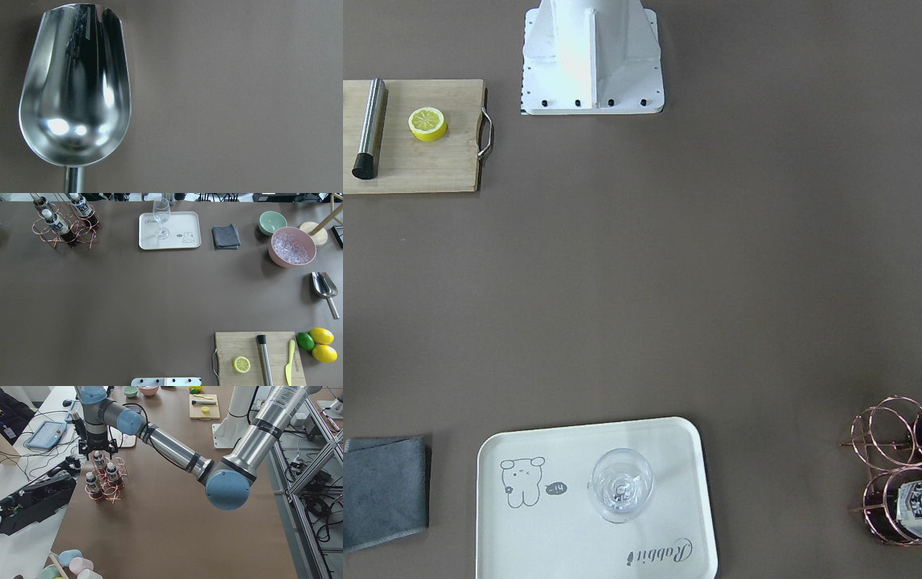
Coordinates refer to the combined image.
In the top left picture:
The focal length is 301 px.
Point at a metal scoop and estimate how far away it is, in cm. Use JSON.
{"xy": [77, 92], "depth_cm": 27.4}
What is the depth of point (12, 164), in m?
0.311
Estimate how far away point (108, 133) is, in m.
0.278
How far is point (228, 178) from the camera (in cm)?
33.3
